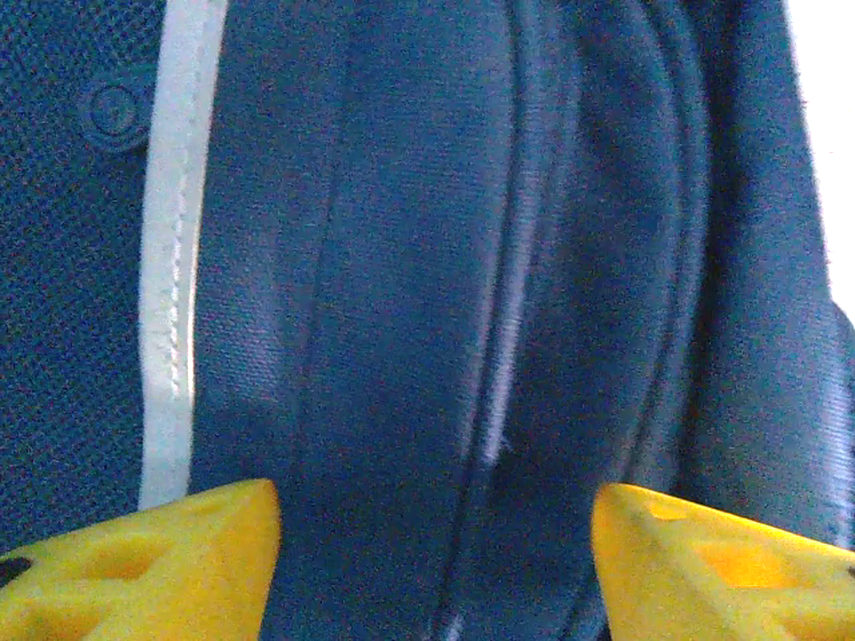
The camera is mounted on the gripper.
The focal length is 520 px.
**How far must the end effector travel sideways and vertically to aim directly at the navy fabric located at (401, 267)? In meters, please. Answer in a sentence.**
Getting the TCP in line with the navy fabric located at (401, 267) takes 0.006 m left and 0.040 m up.

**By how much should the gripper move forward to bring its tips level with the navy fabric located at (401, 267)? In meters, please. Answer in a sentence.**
The gripper's remaining advance to be level with the navy fabric located at (401, 267) is 0.018 m.

